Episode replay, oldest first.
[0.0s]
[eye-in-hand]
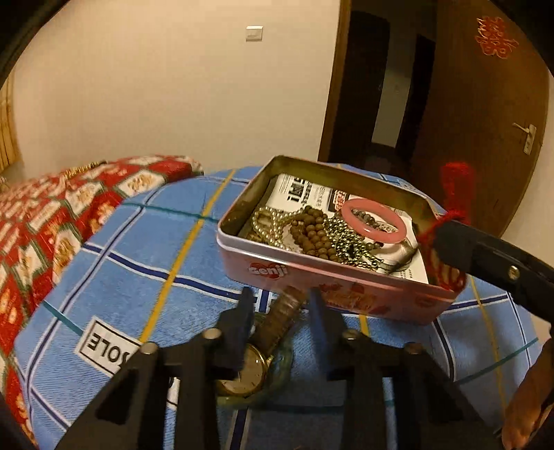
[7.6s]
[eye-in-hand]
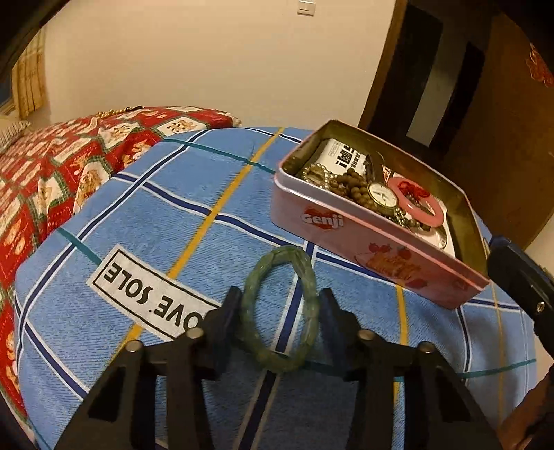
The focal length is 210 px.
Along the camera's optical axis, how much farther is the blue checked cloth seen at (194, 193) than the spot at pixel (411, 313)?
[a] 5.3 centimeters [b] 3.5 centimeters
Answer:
[b]
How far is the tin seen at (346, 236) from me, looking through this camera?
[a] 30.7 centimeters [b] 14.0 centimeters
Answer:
[b]
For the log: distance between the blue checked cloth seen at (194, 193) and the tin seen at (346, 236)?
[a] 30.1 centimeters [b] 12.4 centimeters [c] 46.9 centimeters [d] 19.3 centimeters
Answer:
[b]
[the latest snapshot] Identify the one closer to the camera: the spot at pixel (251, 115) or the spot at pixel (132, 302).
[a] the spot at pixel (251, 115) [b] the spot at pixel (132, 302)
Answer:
[b]
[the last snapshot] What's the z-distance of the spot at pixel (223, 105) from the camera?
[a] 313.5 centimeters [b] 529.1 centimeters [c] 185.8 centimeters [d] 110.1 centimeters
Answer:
[d]
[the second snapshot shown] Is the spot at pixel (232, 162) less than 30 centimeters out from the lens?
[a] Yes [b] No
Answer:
[a]
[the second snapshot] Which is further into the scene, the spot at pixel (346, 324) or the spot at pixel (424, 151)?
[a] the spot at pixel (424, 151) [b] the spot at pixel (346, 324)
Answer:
[a]
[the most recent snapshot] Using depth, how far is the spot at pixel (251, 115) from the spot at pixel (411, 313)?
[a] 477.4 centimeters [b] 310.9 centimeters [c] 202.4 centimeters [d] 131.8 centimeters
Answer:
[d]
